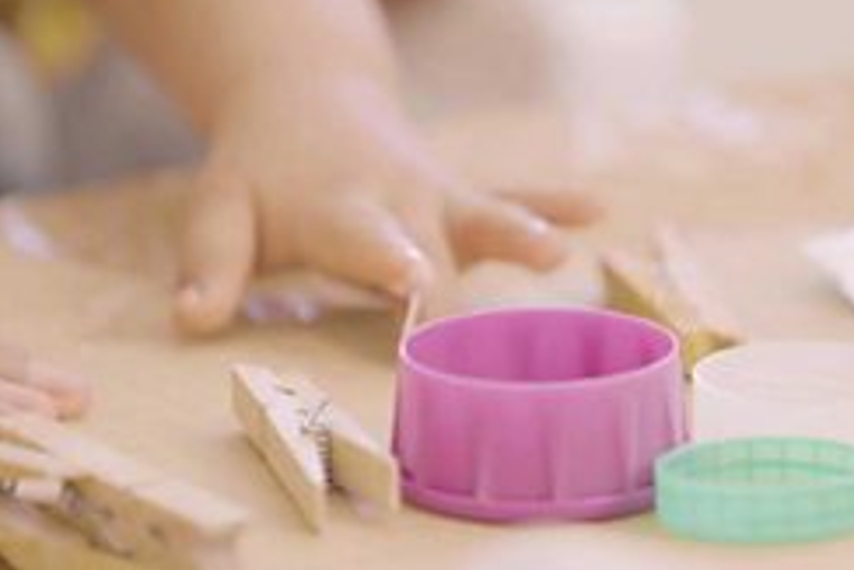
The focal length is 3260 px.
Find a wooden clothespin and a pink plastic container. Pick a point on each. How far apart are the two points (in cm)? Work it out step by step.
Wooden clothespin: pixel (138, 505), depth ≈ 54.8 cm
Pink plastic container: pixel (537, 414), depth ≈ 57.3 cm
Difference in the image plane ≈ 6.8 cm
Depth difference = 57.3 - 54.8 = 2.5 cm
Straight-line distance = sqrt(difference in the image plane^2 + depth difference^2) = sqrt(6.8^2 + 2.5^2) = 7.2 cm
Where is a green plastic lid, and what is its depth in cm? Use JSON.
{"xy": [768, 487], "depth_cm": 57.2}
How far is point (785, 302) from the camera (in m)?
0.713
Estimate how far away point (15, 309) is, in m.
0.720
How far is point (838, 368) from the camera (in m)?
0.632
